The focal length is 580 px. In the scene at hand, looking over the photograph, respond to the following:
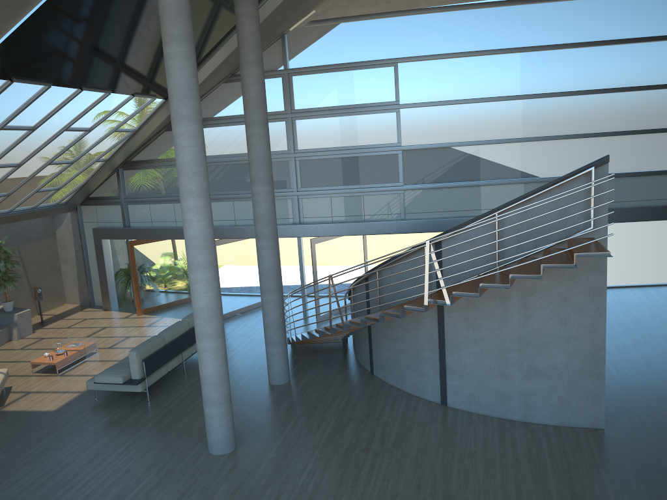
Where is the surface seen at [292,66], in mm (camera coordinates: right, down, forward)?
(-927, -4124, 12944)

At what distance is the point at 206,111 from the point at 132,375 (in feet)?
22.5

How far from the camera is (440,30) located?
12242mm

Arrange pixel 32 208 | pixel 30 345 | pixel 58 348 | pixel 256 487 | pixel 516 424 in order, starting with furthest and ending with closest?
pixel 32 208 > pixel 30 345 > pixel 58 348 > pixel 516 424 > pixel 256 487

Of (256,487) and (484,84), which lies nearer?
(256,487)

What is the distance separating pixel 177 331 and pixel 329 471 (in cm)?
462

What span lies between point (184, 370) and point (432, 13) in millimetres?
8847

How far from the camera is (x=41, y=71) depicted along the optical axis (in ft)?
28.1

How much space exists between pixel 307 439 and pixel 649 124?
974cm

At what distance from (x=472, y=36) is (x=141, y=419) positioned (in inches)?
387

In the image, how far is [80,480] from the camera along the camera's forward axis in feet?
24.1

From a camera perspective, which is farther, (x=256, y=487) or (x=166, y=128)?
(x=166, y=128)

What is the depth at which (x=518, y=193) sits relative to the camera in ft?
41.5

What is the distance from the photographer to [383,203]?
514 inches

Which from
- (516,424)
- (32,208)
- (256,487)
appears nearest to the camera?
(256,487)

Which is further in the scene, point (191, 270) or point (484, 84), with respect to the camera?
point (484, 84)

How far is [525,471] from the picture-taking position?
6894 mm

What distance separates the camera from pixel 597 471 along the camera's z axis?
22.3 feet

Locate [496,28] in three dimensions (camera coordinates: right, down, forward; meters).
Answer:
(3.41, -4.65, 12.12)

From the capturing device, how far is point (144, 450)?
26.3 feet

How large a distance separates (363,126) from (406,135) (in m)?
0.99

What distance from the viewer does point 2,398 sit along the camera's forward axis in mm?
10213

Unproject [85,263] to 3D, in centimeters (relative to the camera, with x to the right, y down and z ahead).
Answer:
(-695, 37, 1621)
